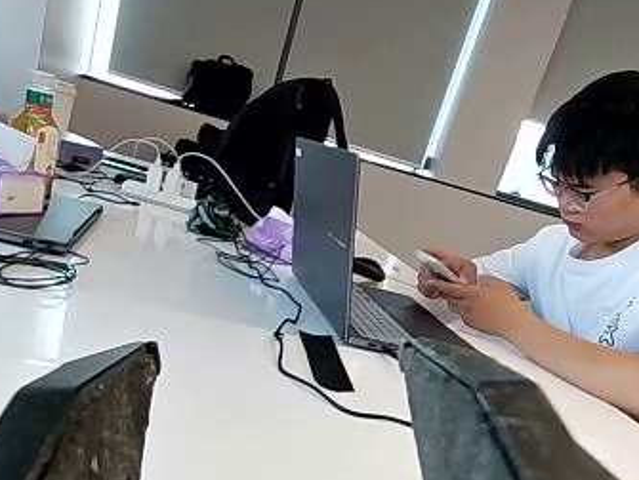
Depth comparison of point column 613, row 221 and point column 441, row 305: the farther is point column 441, row 305.
Measured from the camera, the closer of point column 353, row 431 and point column 519, row 265 is point column 353, row 431.
In the depth comparison of point column 115, row 199 and point column 538, row 368, the closer one is point column 538, row 368.
The picture puts point column 153, row 244 at a depth of 37.5 inches.
